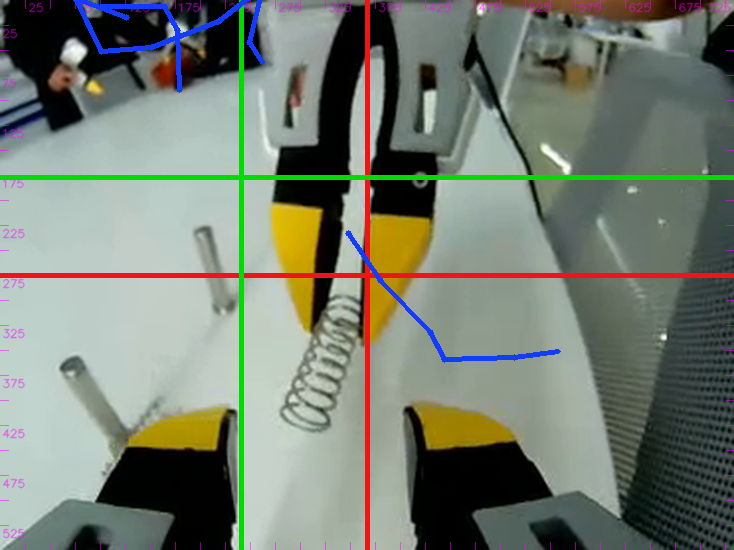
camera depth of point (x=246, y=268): 29.8 centimeters
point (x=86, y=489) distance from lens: 14.5 centimeters
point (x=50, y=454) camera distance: 15.7 centimeters
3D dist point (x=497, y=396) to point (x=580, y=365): 5.2 centimeters
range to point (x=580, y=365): 20.3 centimeters
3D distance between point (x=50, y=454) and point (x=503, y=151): 51.6 centimeters
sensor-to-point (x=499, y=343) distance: 22.3 centimeters
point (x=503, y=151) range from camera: 47.6 centimeters
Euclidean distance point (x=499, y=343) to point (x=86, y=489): 22.3 centimeters
